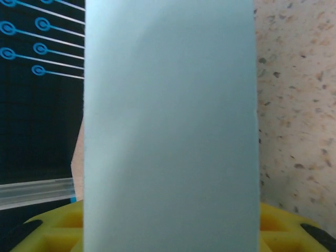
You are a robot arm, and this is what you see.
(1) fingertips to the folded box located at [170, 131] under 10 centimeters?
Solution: yes
